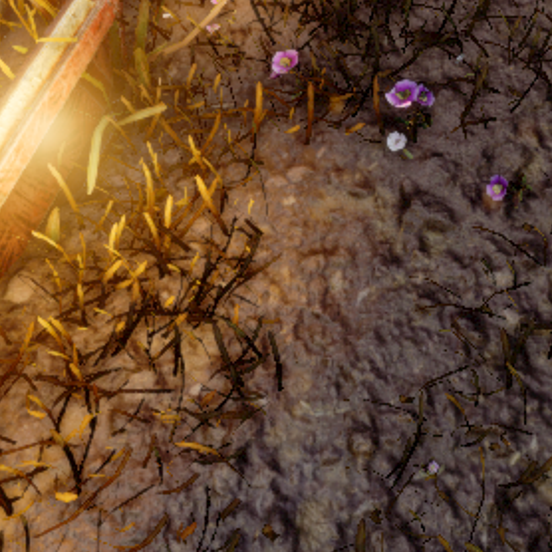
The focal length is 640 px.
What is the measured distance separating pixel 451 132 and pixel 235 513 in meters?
2.15

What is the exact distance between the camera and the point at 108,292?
3947 millimetres

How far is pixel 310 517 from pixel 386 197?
170cm

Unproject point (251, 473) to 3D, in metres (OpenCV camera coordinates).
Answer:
(-0.07, 0.88, 3.31)

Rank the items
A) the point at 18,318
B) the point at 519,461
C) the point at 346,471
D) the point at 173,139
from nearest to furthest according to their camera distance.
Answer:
1. the point at 519,461
2. the point at 346,471
3. the point at 18,318
4. the point at 173,139

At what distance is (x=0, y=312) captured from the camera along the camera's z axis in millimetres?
4022

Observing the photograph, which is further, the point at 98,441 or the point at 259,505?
the point at 98,441

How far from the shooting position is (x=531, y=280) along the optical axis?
3230 mm

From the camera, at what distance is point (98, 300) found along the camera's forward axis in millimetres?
3927

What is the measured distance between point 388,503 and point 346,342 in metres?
0.80

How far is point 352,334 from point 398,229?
0.65 metres

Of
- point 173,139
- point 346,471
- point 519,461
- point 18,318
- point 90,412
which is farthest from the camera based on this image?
point 173,139

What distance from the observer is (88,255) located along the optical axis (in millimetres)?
4129

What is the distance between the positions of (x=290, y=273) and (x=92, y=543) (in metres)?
1.52

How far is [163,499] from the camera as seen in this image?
10.9 feet

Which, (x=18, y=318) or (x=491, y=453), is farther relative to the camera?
(x=18, y=318)

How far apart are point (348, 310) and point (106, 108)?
234 cm

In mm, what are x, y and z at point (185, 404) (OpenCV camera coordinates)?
(-410, 600, 3555)

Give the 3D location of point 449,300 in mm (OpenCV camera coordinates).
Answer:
(933, 125, 3363)

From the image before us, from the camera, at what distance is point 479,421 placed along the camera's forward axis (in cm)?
300

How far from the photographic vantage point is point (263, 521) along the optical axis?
10.5 feet

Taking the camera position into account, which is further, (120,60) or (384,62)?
(120,60)

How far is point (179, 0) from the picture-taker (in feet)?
16.6
